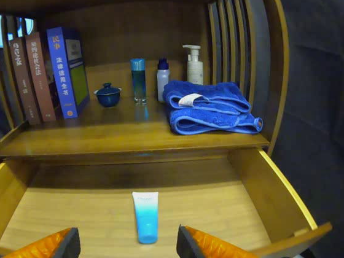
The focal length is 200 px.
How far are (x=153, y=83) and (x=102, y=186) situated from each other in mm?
399

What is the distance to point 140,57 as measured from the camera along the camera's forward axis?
0.592 meters

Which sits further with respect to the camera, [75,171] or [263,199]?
[75,171]

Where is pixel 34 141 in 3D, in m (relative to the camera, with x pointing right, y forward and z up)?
(-0.295, 0.364, -0.024)

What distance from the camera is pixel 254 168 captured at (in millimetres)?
383

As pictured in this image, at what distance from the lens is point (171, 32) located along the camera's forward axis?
56.7 centimetres

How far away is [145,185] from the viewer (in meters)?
0.416

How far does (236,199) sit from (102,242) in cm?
27.6

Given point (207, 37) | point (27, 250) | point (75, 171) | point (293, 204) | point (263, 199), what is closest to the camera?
point (27, 250)

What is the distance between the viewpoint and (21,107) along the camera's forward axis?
1.386 ft

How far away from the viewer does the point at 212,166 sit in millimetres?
482

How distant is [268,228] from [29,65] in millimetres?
666

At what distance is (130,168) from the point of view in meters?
0.469

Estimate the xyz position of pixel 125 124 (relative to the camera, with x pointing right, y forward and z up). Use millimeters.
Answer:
(-101, 434, 13)

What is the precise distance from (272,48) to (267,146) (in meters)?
0.208

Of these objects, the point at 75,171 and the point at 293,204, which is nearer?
the point at 293,204

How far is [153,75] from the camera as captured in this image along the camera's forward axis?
2.039 feet

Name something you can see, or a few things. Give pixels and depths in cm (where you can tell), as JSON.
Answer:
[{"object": "single tube", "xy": [146, 217]}, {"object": "counter", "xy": [112, 139], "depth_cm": 37.4}, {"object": "lidded cup", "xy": [107, 95], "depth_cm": 51.8}]
